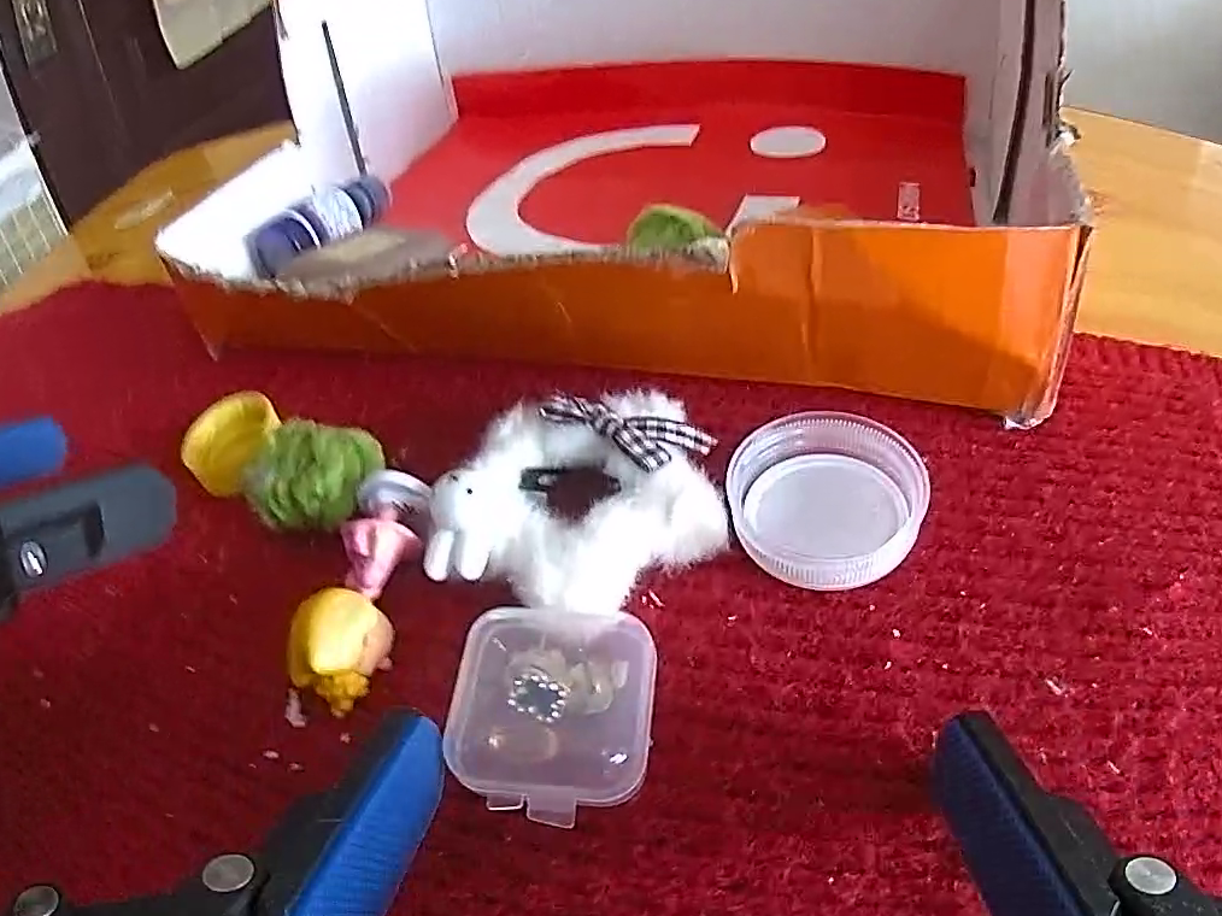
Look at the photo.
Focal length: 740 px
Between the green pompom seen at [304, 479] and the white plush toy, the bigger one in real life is the white plush toy.
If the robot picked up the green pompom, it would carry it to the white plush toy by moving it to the right in the frame.
